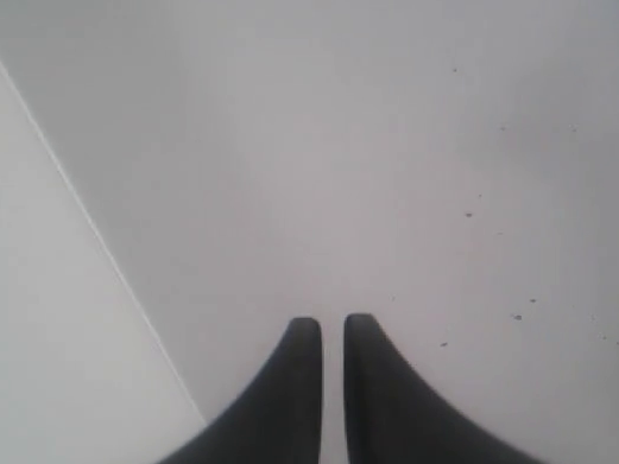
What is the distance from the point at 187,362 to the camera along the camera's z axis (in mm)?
540

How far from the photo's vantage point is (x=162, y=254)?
52.8 centimetres

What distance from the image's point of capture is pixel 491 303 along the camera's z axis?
0.541 meters

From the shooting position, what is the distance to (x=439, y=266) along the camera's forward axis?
0.532 m

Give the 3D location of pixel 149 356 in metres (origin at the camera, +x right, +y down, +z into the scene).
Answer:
(-0.141, 0.110, 0.524)

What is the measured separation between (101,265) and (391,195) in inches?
10.20

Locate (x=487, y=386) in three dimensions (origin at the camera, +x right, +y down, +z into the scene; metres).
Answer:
(0.171, 0.148, 0.560)

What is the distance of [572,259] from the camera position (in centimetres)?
54.2

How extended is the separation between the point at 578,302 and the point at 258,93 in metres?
0.355

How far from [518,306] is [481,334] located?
0.141 feet

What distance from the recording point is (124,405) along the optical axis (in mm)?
520

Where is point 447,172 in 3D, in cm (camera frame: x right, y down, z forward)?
(12.4, -5.4, 52.3)

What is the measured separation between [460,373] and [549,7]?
341 mm

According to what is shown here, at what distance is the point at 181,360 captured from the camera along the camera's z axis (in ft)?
1.771

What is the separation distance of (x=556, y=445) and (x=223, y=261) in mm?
372

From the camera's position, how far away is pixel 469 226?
53.0 centimetres

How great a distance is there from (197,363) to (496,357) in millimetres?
279

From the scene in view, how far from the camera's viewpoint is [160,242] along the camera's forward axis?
20.74 inches
